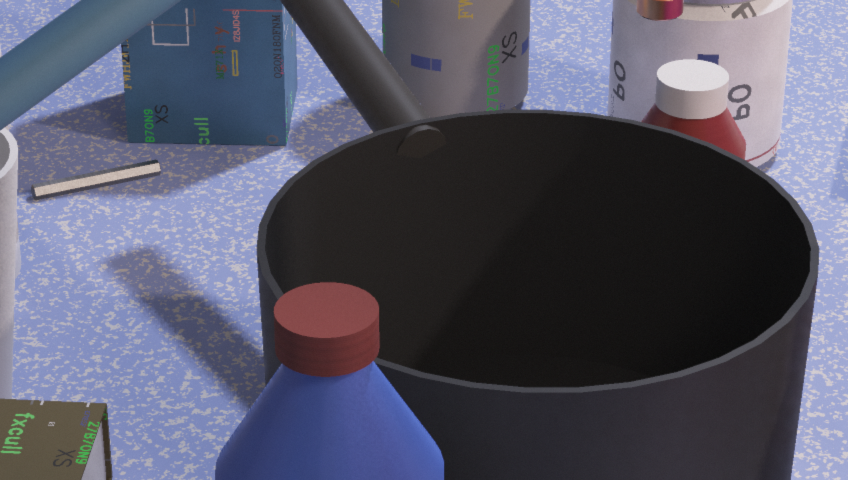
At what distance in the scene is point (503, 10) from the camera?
44.47 inches

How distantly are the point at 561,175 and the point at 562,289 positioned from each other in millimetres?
52

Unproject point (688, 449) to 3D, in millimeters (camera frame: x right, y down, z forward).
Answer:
(88, 69, 775)

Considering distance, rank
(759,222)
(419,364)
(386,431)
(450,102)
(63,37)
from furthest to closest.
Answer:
(450,102), (419,364), (759,222), (386,431), (63,37)

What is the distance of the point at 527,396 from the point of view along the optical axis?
2.456 ft

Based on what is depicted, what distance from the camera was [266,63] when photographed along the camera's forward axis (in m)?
1.12

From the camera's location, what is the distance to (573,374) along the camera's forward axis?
0.96 metres

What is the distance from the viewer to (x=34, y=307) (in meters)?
1.01

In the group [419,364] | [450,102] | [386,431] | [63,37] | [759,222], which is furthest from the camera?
[450,102]

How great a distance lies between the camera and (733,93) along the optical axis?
42.55 inches

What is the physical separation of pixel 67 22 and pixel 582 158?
54.6cm

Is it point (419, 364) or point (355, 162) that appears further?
point (419, 364)

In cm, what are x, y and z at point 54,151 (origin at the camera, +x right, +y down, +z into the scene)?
(-17.9, -4.3, 113.3)

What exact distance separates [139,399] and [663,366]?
0.700 ft

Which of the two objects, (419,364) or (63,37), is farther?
(419,364)

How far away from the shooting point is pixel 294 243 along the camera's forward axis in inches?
34.56

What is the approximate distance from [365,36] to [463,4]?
0.566ft

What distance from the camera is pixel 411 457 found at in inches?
26.65

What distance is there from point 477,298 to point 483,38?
8.40 inches

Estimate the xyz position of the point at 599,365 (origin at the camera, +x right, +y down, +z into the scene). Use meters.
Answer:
(0.072, 0.052, 0.964)

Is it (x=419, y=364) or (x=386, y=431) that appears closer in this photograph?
(x=386, y=431)

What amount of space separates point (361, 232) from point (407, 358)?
2.72 inches

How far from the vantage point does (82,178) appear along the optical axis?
109.6 cm
